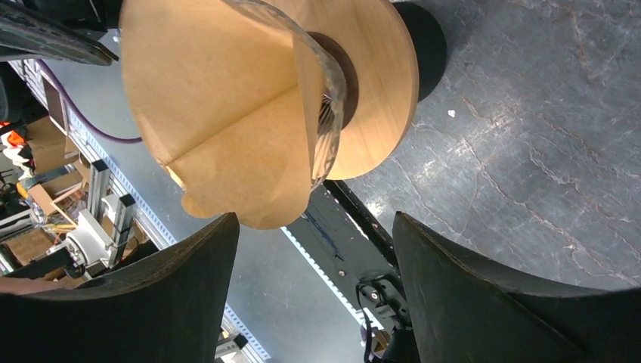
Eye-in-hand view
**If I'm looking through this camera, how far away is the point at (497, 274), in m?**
Approx. 0.078 meters.

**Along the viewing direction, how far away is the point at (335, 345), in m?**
Approx. 0.562 meters.

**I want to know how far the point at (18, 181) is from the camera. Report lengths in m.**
Approx. 3.081 meters.

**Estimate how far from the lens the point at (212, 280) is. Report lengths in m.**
Approx. 0.113 meters.

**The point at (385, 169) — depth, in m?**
Approx. 0.360 meters.

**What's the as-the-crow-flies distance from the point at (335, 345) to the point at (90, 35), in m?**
Approx. 0.581 meters.

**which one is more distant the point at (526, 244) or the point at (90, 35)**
The point at (90, 35).

